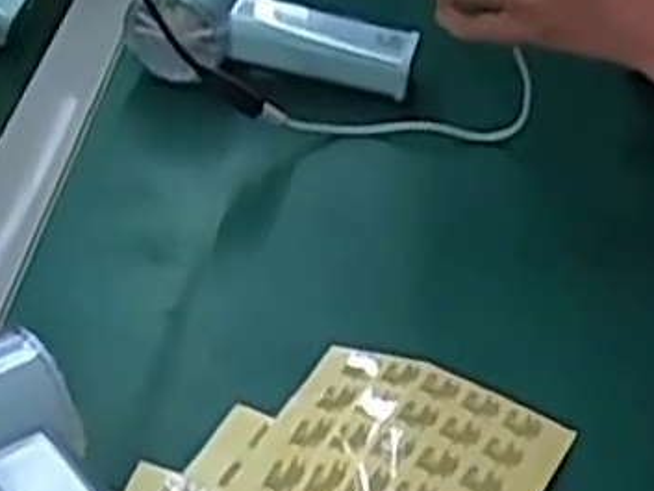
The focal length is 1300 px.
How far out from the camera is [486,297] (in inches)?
26.27

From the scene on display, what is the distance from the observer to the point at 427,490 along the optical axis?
0.44 metres

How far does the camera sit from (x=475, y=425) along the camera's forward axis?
1.562ft

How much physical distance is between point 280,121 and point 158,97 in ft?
0.28

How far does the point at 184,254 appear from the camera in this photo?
56.7cm

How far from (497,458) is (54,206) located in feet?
0.89

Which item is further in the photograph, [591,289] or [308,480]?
[591,289]

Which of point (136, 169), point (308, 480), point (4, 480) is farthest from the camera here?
point (136, 169)

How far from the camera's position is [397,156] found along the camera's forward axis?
64.8 cm

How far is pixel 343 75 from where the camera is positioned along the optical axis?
2.224 ft

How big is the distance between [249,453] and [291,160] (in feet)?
0.66

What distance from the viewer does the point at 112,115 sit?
0.69m

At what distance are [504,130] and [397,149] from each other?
0.182 feet

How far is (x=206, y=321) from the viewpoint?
54.5cm

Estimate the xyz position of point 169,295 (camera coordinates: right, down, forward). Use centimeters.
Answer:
(-6.5, 2.1, 53.5)

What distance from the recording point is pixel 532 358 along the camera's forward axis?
0.68 m

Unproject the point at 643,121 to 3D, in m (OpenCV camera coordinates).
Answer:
(0.153, -0.060, 0.623)

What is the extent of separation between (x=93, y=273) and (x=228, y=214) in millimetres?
67

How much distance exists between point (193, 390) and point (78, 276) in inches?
3.51

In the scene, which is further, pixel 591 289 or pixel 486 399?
pixel 591 289

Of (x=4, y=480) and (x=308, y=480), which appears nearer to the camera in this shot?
(x=4, y=480)

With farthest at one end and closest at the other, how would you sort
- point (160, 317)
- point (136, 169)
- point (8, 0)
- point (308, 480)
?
point (8, 0), point (136, 169), point (160, 317), point (308, 480)

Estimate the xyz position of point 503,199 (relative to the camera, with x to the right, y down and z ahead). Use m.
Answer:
(0.089, -0.023, 0.652)
